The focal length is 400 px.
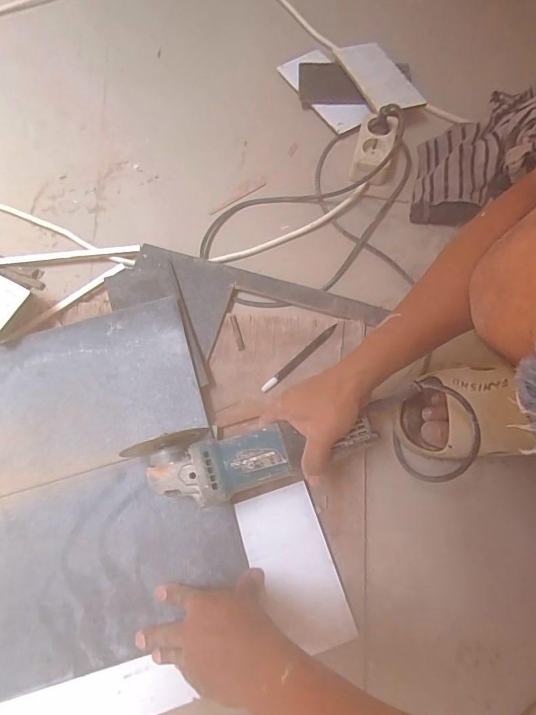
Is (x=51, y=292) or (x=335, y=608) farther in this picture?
(x=51, y=292)

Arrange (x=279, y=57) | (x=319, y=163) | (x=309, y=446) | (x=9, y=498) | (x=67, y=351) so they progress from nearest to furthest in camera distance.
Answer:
(x=309, y=446), (x=9, y=498), (x=67, y=351), (x=319, y=163), (x=279, y=57)

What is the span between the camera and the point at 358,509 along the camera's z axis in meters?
0.501

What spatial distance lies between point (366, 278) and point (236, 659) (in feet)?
1.676

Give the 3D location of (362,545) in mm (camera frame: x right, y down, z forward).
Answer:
(107, 219, 484)

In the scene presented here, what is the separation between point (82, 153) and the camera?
664mm

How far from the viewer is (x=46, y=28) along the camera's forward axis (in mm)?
736

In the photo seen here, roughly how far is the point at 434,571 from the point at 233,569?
230 millimetres

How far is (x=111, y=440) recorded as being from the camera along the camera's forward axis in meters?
0.477

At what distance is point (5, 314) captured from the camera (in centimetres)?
48.5

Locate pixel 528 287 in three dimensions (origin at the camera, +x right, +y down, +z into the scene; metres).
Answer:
(0.125, -0.034, 0.205)

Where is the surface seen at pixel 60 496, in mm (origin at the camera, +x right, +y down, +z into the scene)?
(-244, 161, 457)

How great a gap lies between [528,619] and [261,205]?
0.630 metres

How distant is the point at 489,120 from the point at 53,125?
2.368 feet

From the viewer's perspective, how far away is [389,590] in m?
0.473

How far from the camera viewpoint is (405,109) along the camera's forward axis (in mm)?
675

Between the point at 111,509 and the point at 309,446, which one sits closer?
the point at 309,446

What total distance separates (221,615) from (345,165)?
0.658 m

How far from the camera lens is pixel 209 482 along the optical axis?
15.92 inches

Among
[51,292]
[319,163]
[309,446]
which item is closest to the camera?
[309,446]

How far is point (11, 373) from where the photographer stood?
496mm

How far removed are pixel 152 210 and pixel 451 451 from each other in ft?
1.773

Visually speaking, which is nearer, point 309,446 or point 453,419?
point 309,446
